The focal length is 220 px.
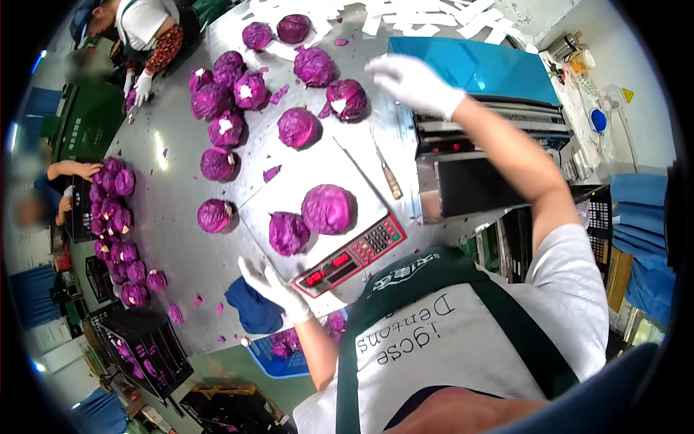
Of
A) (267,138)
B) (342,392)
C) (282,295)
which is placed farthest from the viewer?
(267,138)

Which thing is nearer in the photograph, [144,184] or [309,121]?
[309,121]

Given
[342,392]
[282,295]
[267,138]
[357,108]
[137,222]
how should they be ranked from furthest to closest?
[137,222] > [267,138] > [357,108] > [282,295] > [342,392]

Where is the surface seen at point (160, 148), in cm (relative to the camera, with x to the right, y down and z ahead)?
(-72.3, -27.1, 61.8)

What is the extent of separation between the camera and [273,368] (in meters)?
0.993

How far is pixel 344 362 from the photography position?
0.843ft

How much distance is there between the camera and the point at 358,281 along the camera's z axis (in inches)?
23.70

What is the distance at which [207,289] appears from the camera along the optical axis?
2.139ft

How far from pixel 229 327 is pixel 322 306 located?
38.1 cm

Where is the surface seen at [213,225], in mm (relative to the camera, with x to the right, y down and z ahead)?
(-360, 23, 540)

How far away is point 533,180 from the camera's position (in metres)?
0.226

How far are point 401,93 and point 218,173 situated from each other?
51.4cm

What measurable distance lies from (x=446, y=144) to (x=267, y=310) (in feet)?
2.096

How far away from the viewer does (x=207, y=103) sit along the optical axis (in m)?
0.458

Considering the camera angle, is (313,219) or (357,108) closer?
(313,219)

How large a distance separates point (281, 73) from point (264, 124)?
17.9 cm

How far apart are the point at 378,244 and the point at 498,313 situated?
1.209ft

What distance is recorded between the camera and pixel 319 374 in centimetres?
38.0

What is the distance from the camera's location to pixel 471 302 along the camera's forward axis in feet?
0.697

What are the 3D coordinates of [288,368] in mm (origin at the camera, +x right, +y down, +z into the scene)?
(-302, 832, 992)

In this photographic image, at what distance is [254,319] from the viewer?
1.985 ft

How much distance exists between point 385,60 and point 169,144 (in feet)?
2.630
